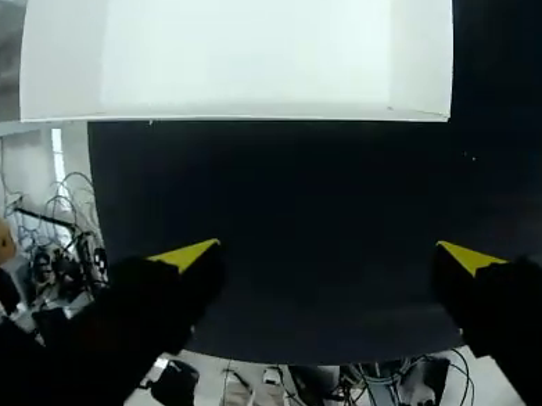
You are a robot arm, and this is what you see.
Input: Pixel <392, 223> is how far from the camera? [m] No need to be exact. Number only.
Output: 0.33
Input: How much farther away does pixel <531, 252> sit than pixel <312, 40>? [m] No need to be exact. Number only.
Output: 0.05
Input: Length of the straight line joining pixel <312, 40> and pixel <228, 187>? [m] No need to be exact. Number only.
Output: 0.19
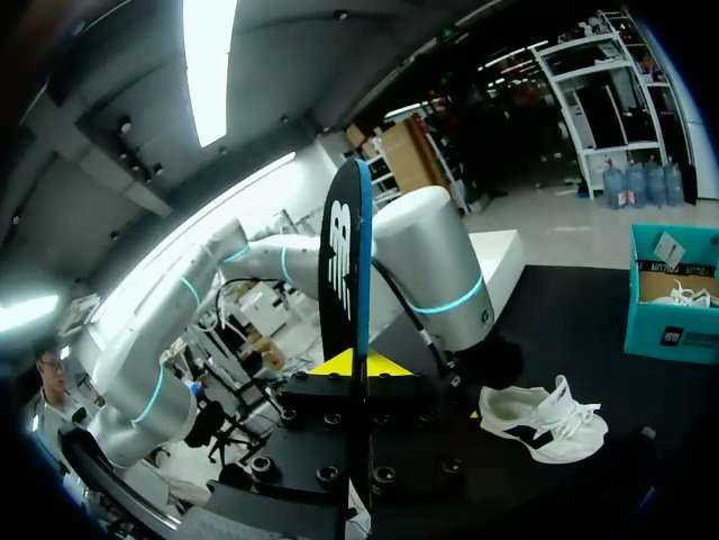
Input: Pixel <212, 153> is how far from the camera? [m] No need to be exact. Number only.
Output: 3.44
Input: How much farther away does pixel <506, 110> sit than pixel <448, 249>? [m] No need to be exact. Number only.
Output: 2.23
Input: Length of the straight line joining pixel <299, 306> and pixel <448, 249>? [m] No need to be exact. Number only.
Output: 3.58
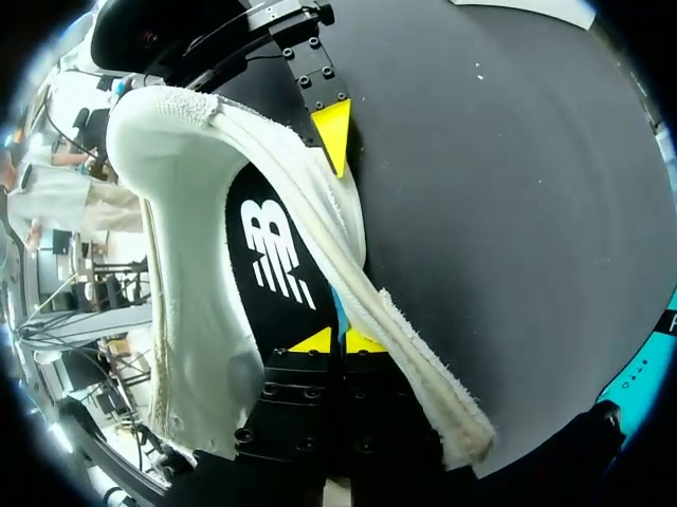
Input: Pixel <334, 252> is how far from the camera? [m] No need to be exact. Number only.
Output: 0.07
Input: Length of the straight line joining pixel <257, 96> and pixel <299, 395>? [m] No need to be exact. Number only.
Output: 0.22
